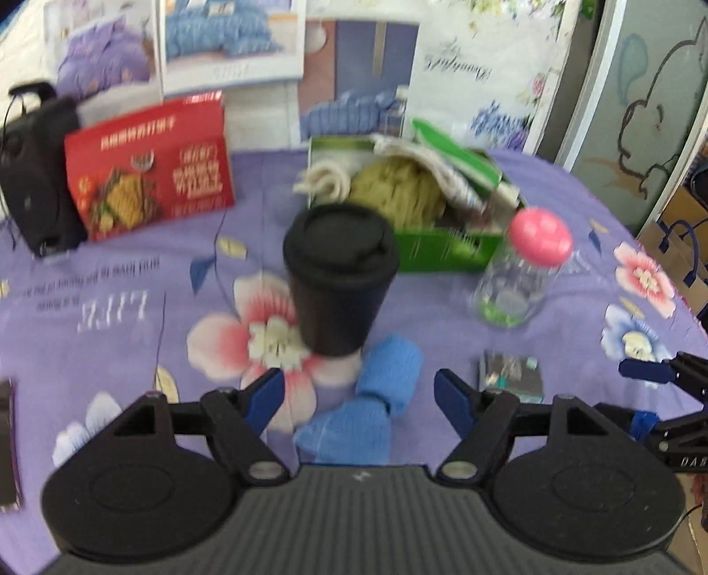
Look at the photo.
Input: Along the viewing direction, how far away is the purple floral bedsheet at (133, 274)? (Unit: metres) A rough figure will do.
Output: 0.32 m
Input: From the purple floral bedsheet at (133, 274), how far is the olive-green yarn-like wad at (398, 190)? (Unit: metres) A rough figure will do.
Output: 0.32 m
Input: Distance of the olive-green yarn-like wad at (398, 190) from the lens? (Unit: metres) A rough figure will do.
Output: 0.32 m
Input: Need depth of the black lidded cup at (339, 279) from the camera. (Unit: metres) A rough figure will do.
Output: 0.21 m
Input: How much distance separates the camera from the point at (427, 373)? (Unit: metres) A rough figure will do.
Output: 0.30 m
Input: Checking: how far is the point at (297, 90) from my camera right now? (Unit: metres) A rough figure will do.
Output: 0.43 m
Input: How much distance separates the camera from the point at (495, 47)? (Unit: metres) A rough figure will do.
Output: 0.42 m
